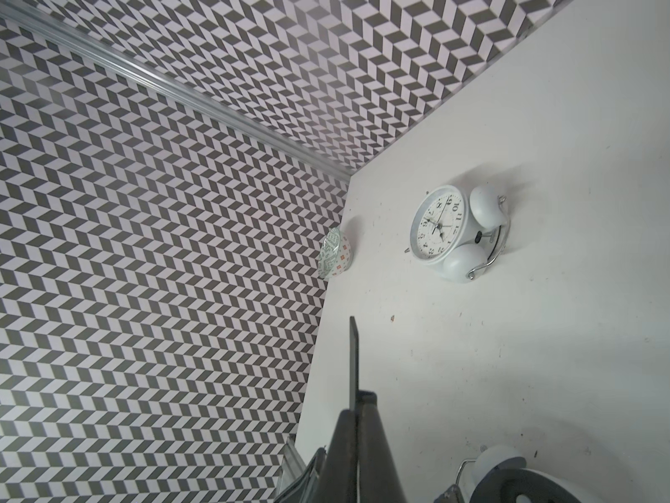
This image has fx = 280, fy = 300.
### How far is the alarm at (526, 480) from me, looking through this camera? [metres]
0.186 m

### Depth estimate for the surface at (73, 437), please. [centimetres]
53.1 cm

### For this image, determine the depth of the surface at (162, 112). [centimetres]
66.3 cm

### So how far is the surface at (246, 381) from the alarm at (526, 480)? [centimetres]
62.1 cm

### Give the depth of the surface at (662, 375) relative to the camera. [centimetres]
18.0 cm

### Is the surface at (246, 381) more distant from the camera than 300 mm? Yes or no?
Yes

